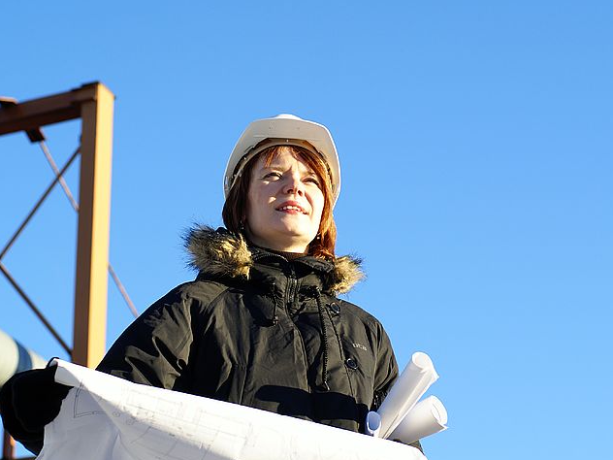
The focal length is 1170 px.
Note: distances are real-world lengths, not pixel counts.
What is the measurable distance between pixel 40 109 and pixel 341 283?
807cm

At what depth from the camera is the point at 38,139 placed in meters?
11.3

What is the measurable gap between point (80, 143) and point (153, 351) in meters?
7.89

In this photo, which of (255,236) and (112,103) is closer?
(255,236)

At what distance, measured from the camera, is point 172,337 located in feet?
10.0

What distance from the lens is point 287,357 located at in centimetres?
311

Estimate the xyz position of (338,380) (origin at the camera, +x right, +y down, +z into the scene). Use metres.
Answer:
(0.09, 0.40, 3.12)

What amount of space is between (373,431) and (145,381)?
1.98 feet

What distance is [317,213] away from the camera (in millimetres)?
3531

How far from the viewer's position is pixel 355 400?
10.3 ft

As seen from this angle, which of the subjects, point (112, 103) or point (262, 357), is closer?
point (262, 357)

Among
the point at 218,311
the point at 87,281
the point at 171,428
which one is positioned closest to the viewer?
the point at 171,428

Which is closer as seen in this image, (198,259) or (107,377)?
(107,377)

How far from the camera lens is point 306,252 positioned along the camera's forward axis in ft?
11.7

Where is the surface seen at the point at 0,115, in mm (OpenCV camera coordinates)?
(-2922, -1088, 11150)

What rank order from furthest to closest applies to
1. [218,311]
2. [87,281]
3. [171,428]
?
[87,281], [218,311], [171,428]

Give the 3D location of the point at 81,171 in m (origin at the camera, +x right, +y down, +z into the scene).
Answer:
(-2.03, -0.53, 10.57)

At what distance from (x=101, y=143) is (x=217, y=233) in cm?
736

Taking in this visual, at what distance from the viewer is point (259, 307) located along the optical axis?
10.6ft

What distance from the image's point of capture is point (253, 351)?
122 inches

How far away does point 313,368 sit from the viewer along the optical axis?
3129 mm

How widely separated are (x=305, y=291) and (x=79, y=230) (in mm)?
7398

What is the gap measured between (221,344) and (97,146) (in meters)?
7.62
